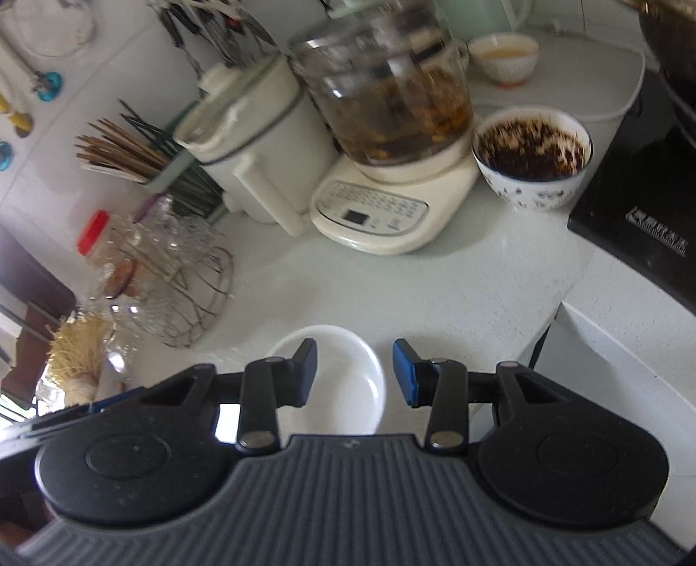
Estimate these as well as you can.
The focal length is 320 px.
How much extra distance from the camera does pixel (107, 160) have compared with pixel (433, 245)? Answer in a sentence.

The gap is 4.9 centimeters.

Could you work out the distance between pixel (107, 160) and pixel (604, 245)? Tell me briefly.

approx 64.2 centimeters

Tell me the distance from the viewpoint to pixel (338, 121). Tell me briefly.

Close to 30.4 centimeters.

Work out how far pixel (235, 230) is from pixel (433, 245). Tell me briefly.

Roughly 31.5 centimeters in a straight line.

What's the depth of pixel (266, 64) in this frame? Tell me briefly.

Roughly 31.0 centimeters.

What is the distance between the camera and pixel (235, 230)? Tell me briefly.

Estimated at 48.5 centimeters.

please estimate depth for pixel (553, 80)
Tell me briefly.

Depth: 38.5 centimeters.

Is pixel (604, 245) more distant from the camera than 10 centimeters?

yep

